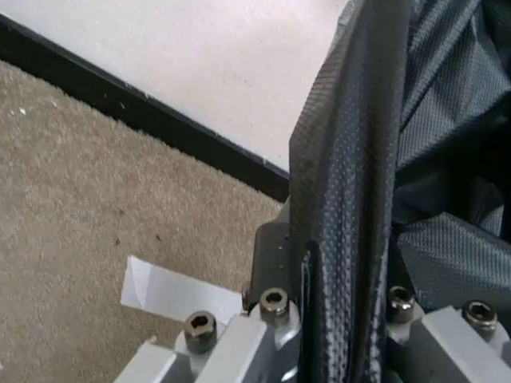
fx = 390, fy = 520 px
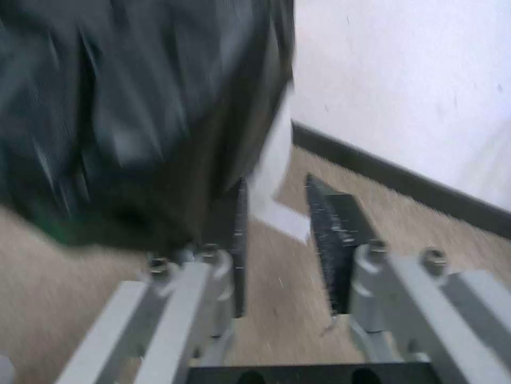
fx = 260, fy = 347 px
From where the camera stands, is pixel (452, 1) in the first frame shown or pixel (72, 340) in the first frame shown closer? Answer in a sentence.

Between pixel (452, 1) in the first frame shown and pixel (72, 340) in the first frame shown, the one more in the foreground is pixel (452, 1) in the first frame shown.

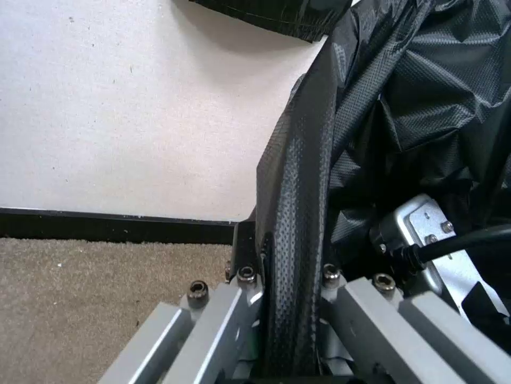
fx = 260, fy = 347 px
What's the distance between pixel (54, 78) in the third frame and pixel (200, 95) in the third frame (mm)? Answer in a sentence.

The Euclidean distance from pixel (54, 78) in the third frame to pixel (200, 95) in the third frame measures 216 mm.

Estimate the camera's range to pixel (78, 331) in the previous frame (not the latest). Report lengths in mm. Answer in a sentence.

Measured from the camera, pixel (78, 331) in the previous frame (not the latest) is 451 mm away.

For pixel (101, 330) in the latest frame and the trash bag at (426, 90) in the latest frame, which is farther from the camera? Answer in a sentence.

Seen from the camera, of pixel (101, 330) in the latest frame and the trash bag at (426, 90) in the latest frame the further one is pixel (101, 330) in the latest frame.

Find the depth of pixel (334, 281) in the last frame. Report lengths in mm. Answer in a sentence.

Looking through the camera, pixel (334, 281) in the last frame is about 101 mm away.

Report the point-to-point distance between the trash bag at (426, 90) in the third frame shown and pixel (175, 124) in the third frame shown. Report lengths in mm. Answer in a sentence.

The segment joining the trash bag at (426, 90) in the third frame shown and pixel (175, 124) in the third frame shown has a length of 406 mm.

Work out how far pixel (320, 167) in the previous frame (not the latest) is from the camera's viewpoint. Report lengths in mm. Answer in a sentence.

Looking through the camera, pixel (320, 167) in the previous frame (not the latest) is about 625 mm away.

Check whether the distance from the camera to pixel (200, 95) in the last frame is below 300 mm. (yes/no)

no

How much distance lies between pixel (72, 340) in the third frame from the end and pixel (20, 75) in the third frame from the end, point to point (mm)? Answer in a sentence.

The segment joining pixel (72, 340) in the third frame from the end and pixel (20, 75) in the third frame from the end has a length of 284 mm.

